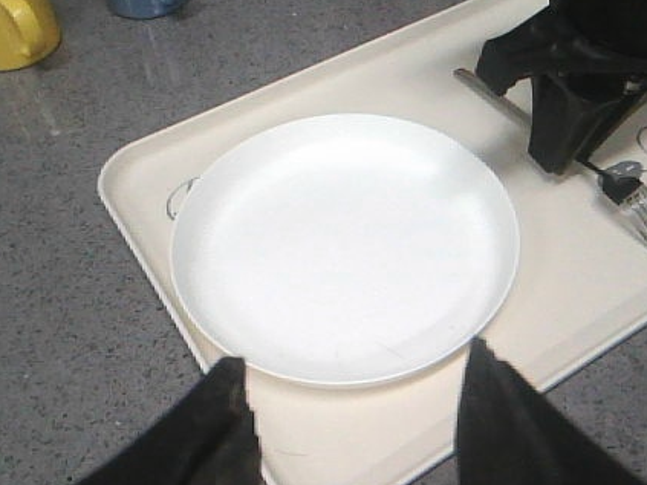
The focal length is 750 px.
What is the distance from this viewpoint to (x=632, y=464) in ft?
1.064

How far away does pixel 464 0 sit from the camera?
56.0 centimetres

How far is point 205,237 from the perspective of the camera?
0.416 m

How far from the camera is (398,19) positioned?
552 millimetres

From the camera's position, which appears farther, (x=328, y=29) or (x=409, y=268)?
(x=328, y=29)

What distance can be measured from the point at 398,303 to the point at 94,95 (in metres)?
0.270

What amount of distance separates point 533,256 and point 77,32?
377mm

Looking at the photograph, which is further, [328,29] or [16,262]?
[328,29]

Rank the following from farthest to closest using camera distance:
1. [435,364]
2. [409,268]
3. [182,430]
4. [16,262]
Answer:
[16,262] > [409,268] > [435,364] > [182,430]

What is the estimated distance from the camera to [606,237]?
0.402 meters

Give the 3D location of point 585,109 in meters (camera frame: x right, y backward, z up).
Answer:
(0.133, -0.375, 0.068)

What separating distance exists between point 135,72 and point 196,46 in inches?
1.89

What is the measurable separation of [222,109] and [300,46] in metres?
0.093

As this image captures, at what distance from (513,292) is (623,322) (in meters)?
0.055

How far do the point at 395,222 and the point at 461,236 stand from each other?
0.124 ft

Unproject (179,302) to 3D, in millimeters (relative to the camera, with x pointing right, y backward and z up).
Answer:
(-75, -396, -31)

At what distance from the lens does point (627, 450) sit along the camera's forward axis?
1.077 feet

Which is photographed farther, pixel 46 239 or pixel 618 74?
pixel 46 239

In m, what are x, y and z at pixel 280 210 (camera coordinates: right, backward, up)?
(-0.024, -0.432, 0.018)

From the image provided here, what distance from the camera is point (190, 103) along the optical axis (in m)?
0.506

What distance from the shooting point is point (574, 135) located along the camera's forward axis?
1.291ft

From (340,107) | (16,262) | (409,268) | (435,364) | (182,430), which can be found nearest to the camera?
(182,430)

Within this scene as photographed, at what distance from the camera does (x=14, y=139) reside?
49.6 cm
